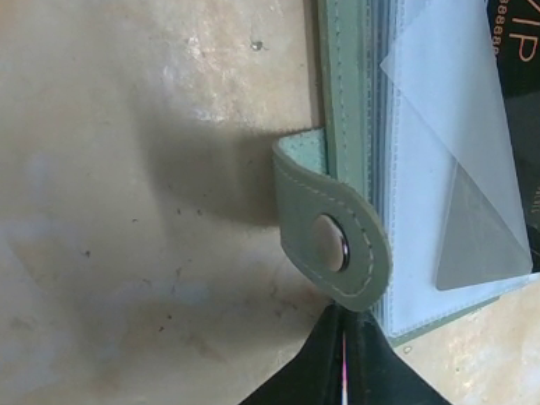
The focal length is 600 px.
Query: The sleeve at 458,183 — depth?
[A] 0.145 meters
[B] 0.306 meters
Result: A
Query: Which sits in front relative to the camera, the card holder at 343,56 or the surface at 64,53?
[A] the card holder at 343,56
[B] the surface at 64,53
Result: B
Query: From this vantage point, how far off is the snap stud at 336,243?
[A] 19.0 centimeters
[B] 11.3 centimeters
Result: B
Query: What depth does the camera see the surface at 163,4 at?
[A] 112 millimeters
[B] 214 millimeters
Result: A
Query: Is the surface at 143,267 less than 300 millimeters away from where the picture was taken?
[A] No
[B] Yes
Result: B
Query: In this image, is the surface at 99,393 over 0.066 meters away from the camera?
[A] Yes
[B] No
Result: A
